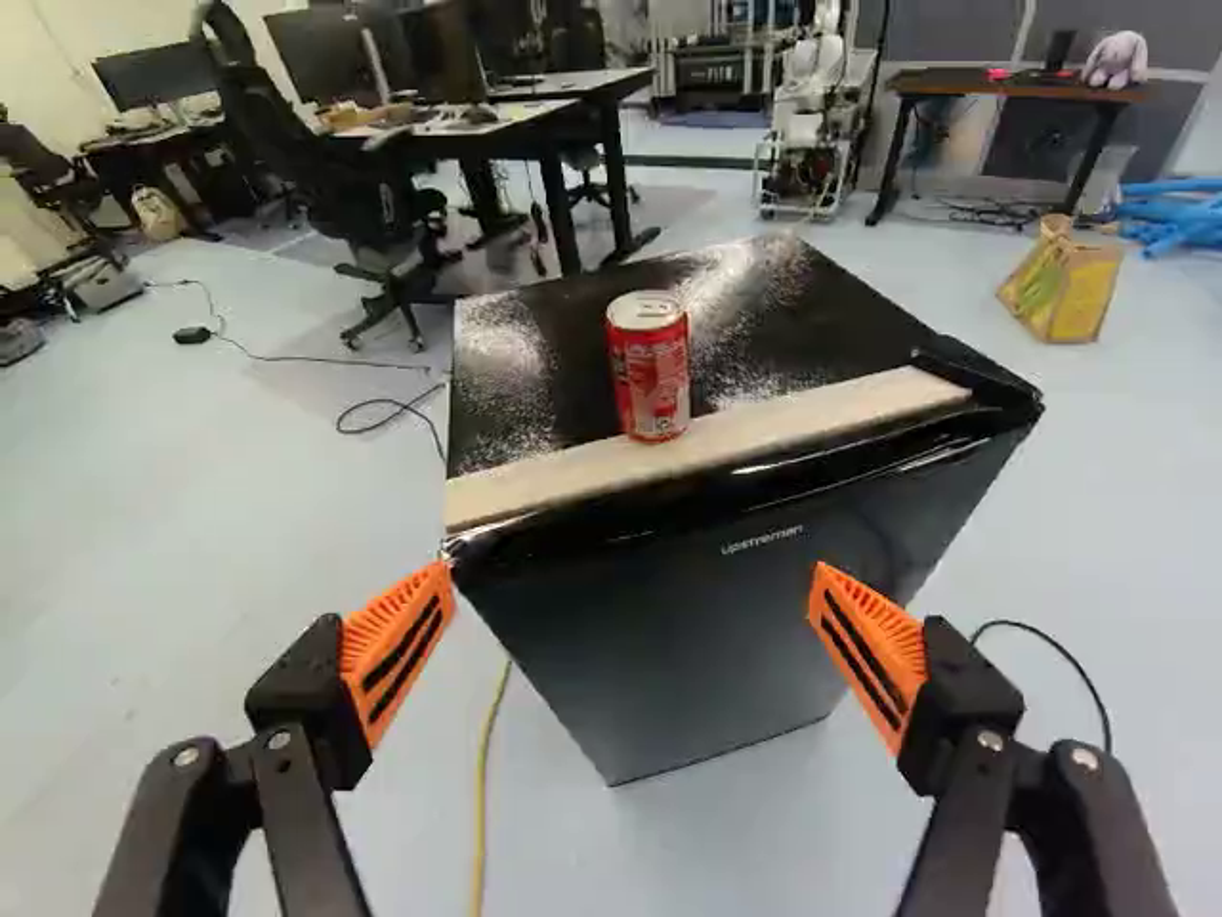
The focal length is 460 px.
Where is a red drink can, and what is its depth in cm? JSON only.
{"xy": [648, 365], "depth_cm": 31.0}
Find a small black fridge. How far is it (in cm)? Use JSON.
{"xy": [659, 640], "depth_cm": 45.7}
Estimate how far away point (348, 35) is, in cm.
197.0
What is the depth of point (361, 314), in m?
2.42
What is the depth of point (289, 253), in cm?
324.5
